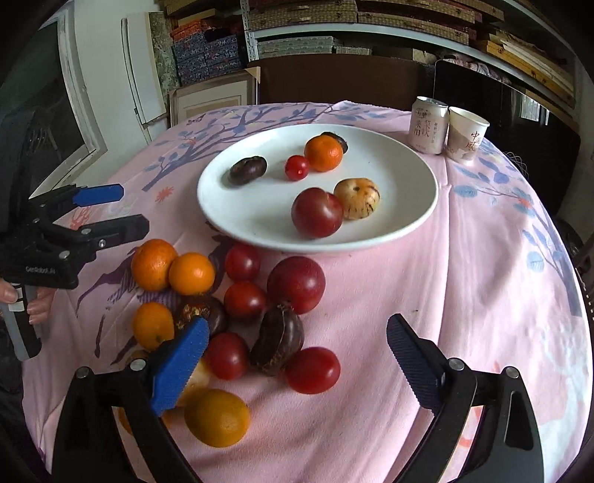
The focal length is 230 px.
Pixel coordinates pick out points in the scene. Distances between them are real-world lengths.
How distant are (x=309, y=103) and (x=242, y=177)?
380 mm

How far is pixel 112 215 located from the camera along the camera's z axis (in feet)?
0.882

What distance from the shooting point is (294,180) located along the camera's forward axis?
24.9 cm

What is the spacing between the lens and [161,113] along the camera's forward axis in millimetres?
1092

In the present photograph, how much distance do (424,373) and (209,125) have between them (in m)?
0.592

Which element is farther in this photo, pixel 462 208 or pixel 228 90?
pixel 228 90

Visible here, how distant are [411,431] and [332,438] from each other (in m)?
0.049

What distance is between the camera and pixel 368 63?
736 mm

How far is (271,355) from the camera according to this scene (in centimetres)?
11.2

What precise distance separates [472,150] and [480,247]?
0.654ft

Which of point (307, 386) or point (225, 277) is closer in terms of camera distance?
point (307, 386)

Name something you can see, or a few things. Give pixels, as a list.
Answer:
- plate (401, 223)

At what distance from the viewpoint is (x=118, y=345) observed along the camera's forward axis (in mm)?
143

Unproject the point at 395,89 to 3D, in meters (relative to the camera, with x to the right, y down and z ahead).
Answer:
(0.447, -0.752, 0.783)

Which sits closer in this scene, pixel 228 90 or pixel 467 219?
pixel 467 219

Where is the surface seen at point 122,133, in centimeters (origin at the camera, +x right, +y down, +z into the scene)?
(-103.9, -70.8, 90.3)

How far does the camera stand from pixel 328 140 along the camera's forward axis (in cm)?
23.8

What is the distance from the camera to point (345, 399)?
4.51 inches
